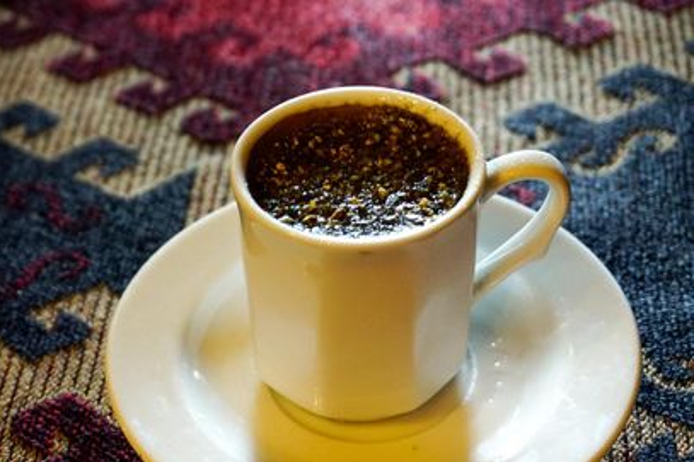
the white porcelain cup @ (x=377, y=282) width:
74 mm
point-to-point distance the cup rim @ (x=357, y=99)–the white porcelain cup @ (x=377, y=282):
58 mm
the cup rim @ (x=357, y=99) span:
60 mm
